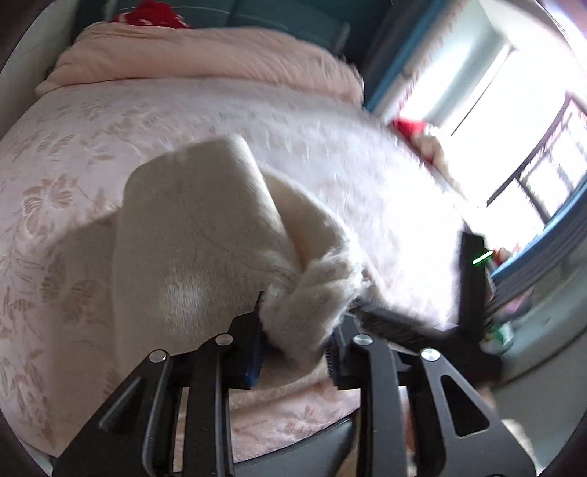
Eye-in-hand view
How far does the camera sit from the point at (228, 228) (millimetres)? Approximately 134 millimetres.
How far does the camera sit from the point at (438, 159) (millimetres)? Approximately 1445 millimetres.
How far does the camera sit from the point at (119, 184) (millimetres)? Approximately 272 millimetres.
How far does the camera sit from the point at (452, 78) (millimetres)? Approximately 1387 millimetres.
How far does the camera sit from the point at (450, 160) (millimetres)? Approximately 1437 millimetres.
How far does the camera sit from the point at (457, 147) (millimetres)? Approximately 1814 millimetres.
